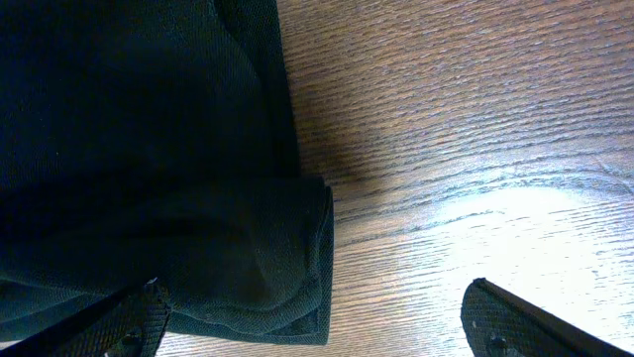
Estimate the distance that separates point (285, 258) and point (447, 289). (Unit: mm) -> 73
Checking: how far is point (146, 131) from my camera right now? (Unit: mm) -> 126
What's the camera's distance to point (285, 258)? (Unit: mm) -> 118
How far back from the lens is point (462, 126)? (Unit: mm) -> 122
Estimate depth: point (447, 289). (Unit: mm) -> 138
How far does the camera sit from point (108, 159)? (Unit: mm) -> 129
